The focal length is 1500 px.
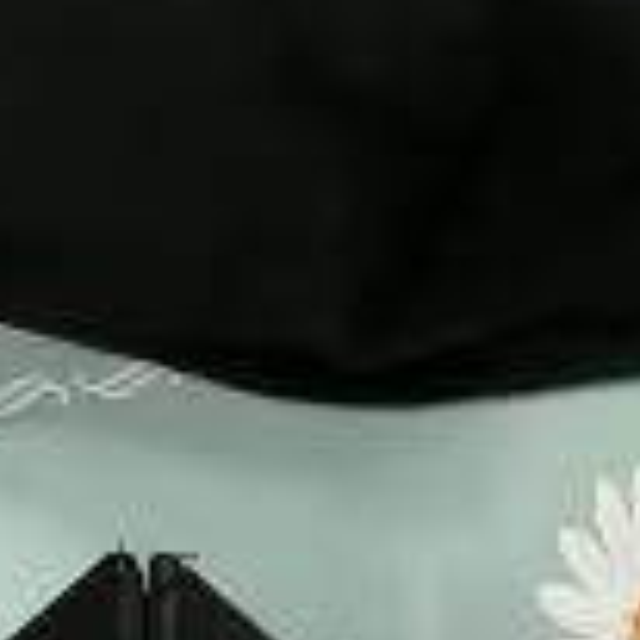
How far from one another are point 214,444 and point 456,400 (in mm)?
86

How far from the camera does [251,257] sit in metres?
0.425

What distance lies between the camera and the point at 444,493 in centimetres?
46.0

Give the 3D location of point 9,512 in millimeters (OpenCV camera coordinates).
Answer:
(-81, 50, 383)

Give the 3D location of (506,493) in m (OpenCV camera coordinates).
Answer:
(0.058, 0.054, 0.473)

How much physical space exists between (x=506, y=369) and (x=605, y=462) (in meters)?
0.053

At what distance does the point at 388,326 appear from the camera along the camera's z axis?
0.450m

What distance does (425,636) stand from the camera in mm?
450

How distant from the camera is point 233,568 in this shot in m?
0.417

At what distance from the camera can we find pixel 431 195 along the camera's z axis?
46.0cm

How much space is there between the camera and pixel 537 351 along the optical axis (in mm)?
473

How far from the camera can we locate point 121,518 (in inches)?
15.76

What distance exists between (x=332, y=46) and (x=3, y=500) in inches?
6.42

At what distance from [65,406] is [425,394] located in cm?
11.9

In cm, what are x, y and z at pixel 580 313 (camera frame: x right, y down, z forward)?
(8.0, -0.2, 47.2)

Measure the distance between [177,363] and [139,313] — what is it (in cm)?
1.8

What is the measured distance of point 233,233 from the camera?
422mm

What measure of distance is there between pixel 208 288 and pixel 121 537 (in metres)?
0.073
